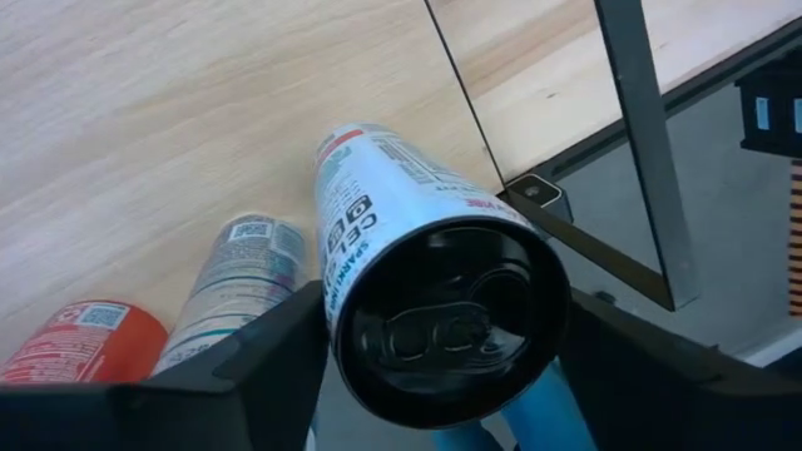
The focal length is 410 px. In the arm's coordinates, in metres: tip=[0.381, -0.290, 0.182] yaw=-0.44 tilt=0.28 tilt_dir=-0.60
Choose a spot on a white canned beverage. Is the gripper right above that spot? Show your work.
White canned beverage: at (375, 214)
Going straight down, the gripper lands at: (442, 300)
Gap right in the image: about -0.017 m
Gap up in the image: about 0.027 m
Image right, in the arm's axes = (cos(yaw), sin(yaw)) = (cos(-0.44), sin(-0.44)) = (0.905, -0.426)
Image up, in the arm's axes = (-sin(yaw), cos(yaw)) = (0.426, 0.905)
Move = gap right * image right + gap up * image up = -0.017 * (0.905, -0.426) + 0.027 * (0.426, 0.905) = (-0.004, 0.032) m
New position = tip + move = (0.381, -0.290) + (-0.004, 0.032) = (0.377, -0.258) m
Distance to move = sqrt((-0.004)^2 + 0.032^2) = 0.032 m
Lined up (within 0.02 m)? 0.032 >= 0.02, so no
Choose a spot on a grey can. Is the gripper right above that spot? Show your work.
Grey can: at (238, 282)
Going straight down, the gripper lands at: (442, 300)
Gap right in the image: about -0.060 m
Gap up in the image: about -0.019 m, ignoring height (the point only appears above the landing spot because of the viewpoint)
Image right, in the arm's axes = (cos(yaw), sin(yaw)) = (cos(-0.44), sin(-0.44)) = (0.905, -0.426)
Image up, in the arm's axes = (-sin(yaw), cos(yaw)) = (0.426, 0.905)
Move = gap right * image right + gap up * image up = -0.060 * (0.905, -0.426) + (-0.019) * (0.426, 0.905) = (-0.062, 0.008) m
New position = tip + move = (0.381, -0.290) + (-0.062, 0.008) = (0.319, -0.282) m
Distance to move = sqrt((-0.062)^2 + 0.008^2) = 0.063 m
Lined up (within 0.02 m)? 0.063 >= 0.02, so no
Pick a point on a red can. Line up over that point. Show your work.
Red can: at (75, 351)
Going straight down, the gripper lands at: (442, 300)
Gap right in the image: about -0.136 m
Gap up in the image: about -0.055 m
Image right, in the arm's axes = (cos(yaw), sin(yaw)) = (cos(-0.44), sin(-0.44)) = (0.905, -0.426)
Image up, in the arm's axes = (-sin(yaw), cos(yaw)) = (0.426, 0.905)
Move = gap right * image right + gap up * image up = -0.136 * (0.905, -0.426) + (-0.055) * (0.426, 0.905) = (-0.147, 0.008) m
New position = tip + move = (0.381, -0.290) + (-0.147, 0.008) = (0.234, -0.282) m
Distance to move = sqrt((-0.147)^2 + 0.008^2) = 0.147 m
Lined up to begin with (within 0.02 m)? 0.147 >= 0.02, so no
